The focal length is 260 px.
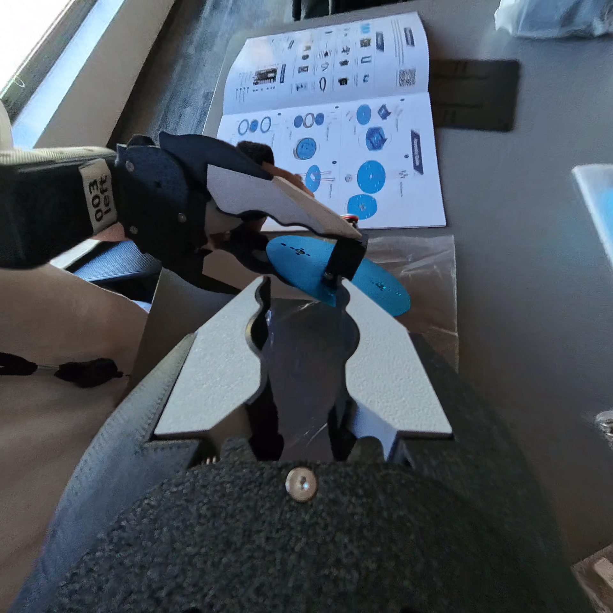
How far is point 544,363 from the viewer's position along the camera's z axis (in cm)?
20.5

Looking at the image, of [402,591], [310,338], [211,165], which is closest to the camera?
[402,591]

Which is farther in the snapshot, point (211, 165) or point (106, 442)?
point (211, 165)

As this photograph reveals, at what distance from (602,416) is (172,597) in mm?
273

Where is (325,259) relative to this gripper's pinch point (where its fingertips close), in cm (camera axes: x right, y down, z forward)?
(1.6, -2.3, 5.7)

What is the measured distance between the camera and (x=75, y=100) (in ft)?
4.623

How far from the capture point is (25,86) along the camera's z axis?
4.530 ft

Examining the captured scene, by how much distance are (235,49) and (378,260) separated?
0.490 meters

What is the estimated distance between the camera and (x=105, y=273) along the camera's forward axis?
0.442m

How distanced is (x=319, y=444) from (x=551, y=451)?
0.545 feet

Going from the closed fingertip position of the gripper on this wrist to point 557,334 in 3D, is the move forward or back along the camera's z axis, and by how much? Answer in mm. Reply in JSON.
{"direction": "forward", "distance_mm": 58}

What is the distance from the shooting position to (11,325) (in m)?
0.205

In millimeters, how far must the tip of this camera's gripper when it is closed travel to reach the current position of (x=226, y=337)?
72

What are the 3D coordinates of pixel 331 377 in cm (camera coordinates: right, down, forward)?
(2.2, 6.2, 22.6)

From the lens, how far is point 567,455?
18.1 centimetres

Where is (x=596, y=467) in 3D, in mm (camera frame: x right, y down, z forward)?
(199, 110, 176)

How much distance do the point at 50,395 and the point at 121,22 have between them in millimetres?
2619

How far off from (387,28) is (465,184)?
30.8 cm

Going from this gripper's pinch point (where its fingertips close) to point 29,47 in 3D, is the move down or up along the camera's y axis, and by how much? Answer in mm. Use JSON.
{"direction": "up", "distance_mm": 1458}

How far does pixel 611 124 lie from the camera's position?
0.278 m

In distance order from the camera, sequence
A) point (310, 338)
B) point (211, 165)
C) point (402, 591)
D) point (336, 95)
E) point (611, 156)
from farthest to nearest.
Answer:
point (336, 95)
point (611, 156)
point (310, 338)
point (211, 165)
point (402, 591)

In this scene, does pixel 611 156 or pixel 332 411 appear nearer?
pixel 332 411

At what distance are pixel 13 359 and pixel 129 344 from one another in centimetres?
9.5

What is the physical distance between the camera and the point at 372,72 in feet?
1.132

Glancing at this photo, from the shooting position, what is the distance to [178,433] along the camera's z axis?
6.2 cm

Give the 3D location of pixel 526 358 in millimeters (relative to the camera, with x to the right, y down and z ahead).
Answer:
(178, 42, 208)
